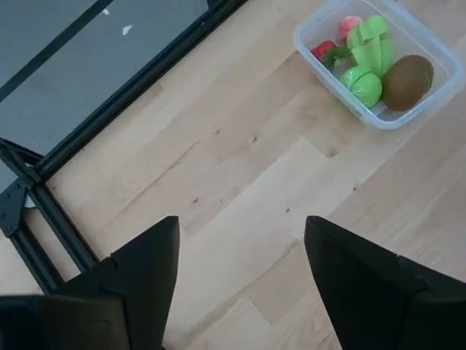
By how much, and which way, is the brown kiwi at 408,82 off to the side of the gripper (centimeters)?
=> For the brown kiwi at 408,82: 20.6 cm right.
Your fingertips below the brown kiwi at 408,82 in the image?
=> Yes.
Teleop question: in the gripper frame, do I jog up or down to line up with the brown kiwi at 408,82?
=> Move up.
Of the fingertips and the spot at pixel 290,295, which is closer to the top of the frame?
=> The fingertips are closer to the top edge than the spot at pixel 290,295.
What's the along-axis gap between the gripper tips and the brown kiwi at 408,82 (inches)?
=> About 10.7 in, forward only.
